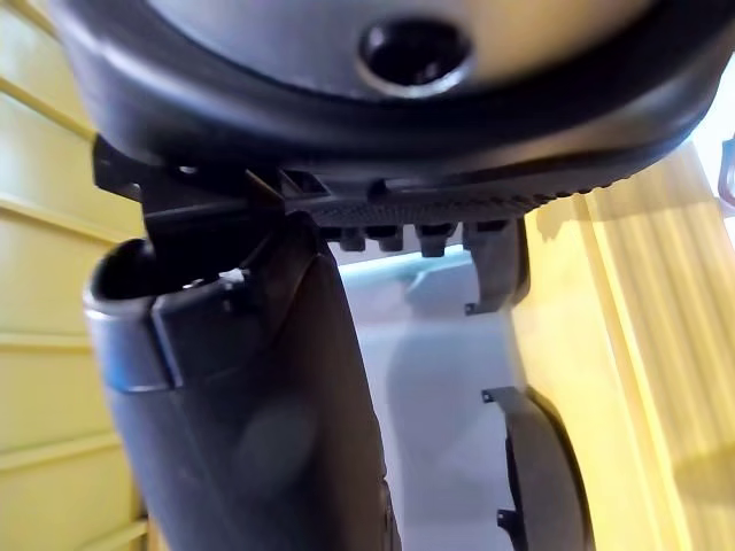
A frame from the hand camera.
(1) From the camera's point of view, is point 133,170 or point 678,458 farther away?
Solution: Point 678,458, by depth.
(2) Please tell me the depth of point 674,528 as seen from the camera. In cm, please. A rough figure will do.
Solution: Roughly 11 centimeters.
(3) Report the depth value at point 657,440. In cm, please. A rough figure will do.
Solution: Its depth is about 11 centimeters.
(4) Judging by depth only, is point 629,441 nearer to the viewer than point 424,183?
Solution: No
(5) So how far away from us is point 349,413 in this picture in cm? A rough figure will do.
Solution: Roughly 7 centimeters.
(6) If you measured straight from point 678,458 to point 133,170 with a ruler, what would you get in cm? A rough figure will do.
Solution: 17 centimeters or so.
